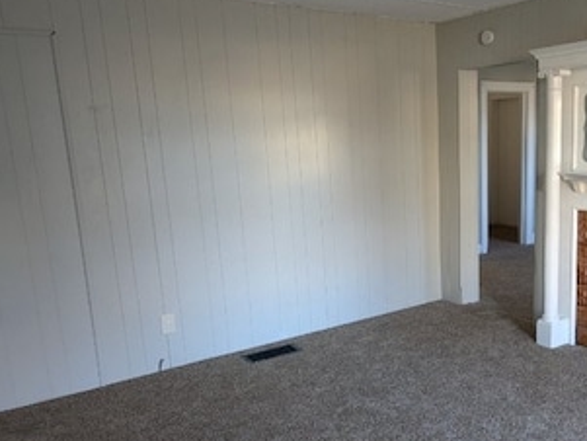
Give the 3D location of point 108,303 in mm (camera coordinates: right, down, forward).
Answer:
(-1072, 505, 3859)

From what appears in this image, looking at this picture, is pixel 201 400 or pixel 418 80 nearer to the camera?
pixel 201 400

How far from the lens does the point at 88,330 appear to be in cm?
382

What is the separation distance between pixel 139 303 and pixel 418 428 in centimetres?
195

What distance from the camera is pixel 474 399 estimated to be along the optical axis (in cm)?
309

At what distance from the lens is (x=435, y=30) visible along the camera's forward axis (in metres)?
4.81

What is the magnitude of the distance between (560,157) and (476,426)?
185 cm

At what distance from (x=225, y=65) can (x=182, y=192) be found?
2.79 ft

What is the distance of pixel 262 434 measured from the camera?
2.97 m

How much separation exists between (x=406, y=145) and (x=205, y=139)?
1.62 meters

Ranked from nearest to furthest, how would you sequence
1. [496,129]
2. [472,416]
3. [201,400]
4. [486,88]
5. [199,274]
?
[472,416] → [201,400] → [199,274] → [486,88] → [496,129]

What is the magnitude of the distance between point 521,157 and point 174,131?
16.1ft

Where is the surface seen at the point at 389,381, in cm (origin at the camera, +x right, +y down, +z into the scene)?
(56, 94, 346)

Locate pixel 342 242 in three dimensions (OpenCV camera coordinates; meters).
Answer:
(0.39, 0.17, 4.62)

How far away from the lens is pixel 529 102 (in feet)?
22.9

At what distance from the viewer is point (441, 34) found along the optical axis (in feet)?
15.6

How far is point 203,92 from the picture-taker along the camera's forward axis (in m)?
4.02

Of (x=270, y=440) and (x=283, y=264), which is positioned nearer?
(x=270, y=440)

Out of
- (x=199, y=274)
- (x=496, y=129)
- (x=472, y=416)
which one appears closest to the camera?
(x=472, y=416)

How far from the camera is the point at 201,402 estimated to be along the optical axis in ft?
11.3

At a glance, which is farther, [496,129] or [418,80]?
[496,129]

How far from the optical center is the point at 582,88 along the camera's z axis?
3490 mm

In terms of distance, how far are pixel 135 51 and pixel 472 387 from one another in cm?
274
